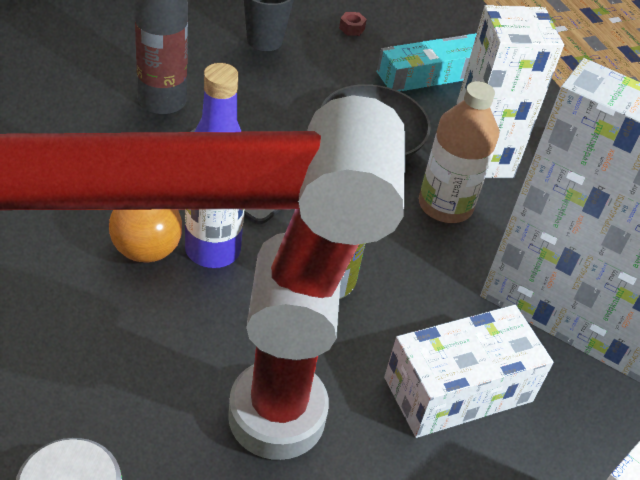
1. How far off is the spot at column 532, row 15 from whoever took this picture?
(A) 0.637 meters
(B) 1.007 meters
B
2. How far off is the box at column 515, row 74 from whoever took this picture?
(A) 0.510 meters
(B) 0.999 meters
B
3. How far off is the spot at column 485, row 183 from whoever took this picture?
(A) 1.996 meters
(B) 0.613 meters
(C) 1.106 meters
C
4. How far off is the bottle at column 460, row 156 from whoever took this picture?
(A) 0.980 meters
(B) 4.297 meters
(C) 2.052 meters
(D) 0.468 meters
A
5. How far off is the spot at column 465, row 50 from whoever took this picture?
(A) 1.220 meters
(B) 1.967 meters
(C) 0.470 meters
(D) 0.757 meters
A
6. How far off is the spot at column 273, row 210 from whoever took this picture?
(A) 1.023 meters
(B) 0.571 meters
A
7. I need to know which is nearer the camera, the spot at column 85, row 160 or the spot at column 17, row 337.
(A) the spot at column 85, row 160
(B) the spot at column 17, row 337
A
